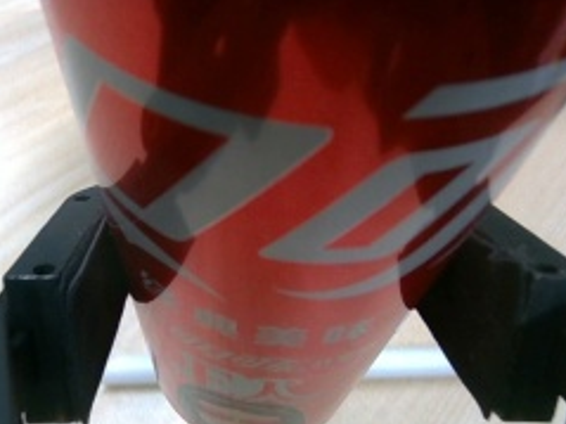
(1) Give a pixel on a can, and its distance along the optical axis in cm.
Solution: (297, 138), 4.5 centimeters
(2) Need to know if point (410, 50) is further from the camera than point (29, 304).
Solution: no
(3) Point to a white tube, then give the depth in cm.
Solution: (417, 365), 23.8 centimeters
